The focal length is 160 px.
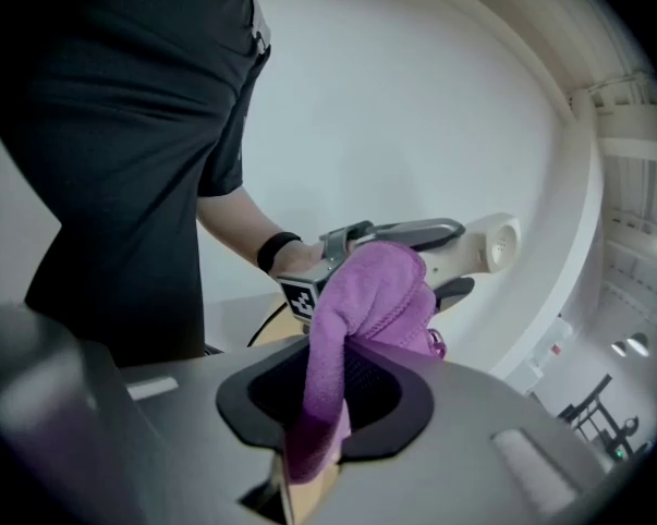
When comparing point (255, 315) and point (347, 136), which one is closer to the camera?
point (347, 136)

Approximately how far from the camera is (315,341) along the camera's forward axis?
0.310ft

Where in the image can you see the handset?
(487, 244)

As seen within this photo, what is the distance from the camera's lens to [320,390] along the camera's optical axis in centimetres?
8.8

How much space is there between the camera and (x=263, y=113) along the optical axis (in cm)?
45.8

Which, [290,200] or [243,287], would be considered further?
[243,287]

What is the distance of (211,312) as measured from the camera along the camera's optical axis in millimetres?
773

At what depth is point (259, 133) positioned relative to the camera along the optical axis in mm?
488

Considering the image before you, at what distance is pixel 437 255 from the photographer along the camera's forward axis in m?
0.126

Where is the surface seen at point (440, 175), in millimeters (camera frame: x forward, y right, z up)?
(529, 444, 341)

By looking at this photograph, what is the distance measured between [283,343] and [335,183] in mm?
578

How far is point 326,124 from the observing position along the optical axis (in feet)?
1.565

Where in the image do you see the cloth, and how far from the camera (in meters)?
(363, 297), 0.103 meters

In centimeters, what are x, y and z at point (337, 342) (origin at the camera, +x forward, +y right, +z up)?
(9.5, 0.5, -4.9)

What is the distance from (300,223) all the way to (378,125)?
0.469 metres

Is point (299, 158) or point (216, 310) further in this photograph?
point (216, 310)

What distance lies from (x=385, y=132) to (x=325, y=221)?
403 millimetres

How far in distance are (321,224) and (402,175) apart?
1.179 feet

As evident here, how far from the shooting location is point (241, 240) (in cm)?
25.6
